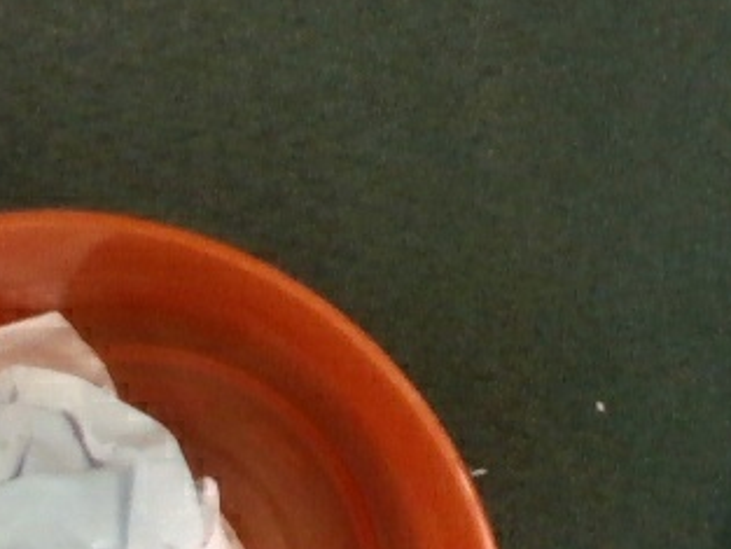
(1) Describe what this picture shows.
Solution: Part of a round orange-red bowl holding a crumpled white item sits on a dark green surface with a couple of tiny white specks on it.
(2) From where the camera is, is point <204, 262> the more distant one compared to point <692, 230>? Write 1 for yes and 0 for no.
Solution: 0
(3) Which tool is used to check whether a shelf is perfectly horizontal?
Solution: A spirit level
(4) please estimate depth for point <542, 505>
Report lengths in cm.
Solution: approx. 22.9 cm
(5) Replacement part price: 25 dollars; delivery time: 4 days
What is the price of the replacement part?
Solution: The replacement part costs 25 dollars.
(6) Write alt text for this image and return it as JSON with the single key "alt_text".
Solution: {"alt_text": "Crumpled white material in an orange-red bowl on a dark green surface"}
